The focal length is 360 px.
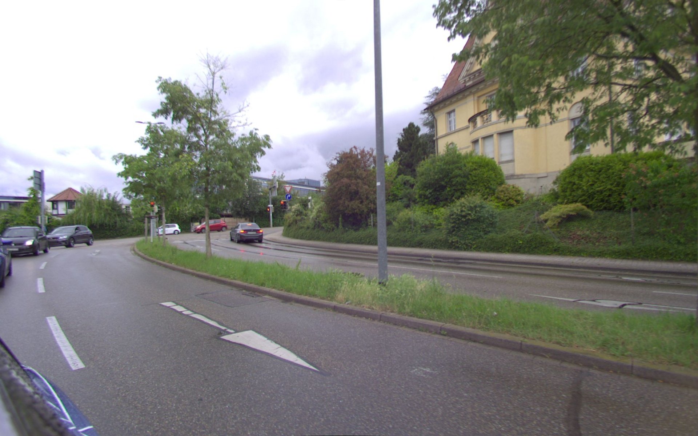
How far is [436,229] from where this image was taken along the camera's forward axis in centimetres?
1891

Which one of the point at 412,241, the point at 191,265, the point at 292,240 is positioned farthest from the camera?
the point at 292,240

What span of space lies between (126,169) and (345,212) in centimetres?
1179

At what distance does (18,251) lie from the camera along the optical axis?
1820 centimetres

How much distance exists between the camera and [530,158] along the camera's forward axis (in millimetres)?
21642

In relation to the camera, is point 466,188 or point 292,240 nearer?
point 466,188

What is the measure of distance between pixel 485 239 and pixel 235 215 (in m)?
46.8

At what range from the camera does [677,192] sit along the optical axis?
11289mm

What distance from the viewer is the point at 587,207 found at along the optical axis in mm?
14658

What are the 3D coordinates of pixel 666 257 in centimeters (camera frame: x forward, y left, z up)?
(1159, -1032, -127)

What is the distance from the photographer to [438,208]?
68.4 feet

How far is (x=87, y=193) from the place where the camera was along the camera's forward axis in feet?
165

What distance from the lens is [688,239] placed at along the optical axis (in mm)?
11365

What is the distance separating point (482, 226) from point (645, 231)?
5462mm

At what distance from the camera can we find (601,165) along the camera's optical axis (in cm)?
1454

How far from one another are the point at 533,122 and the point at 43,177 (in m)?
49.3

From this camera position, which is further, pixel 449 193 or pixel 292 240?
pixel 292 240

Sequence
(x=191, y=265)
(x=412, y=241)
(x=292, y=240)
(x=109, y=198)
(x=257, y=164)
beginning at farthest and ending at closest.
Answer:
(x=109, y=198), (x=292, y=240), (x=412, y=241), (x=257, y=164), (x=191, y=265)

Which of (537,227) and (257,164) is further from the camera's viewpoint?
(537,227)

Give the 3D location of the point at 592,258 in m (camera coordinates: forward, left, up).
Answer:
(12.54, -8.59, -1.41)

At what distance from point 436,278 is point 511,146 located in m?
16.2

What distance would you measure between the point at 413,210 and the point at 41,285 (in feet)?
57.6

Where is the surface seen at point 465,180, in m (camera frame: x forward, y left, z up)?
(18.99, -6.36, 1.88)
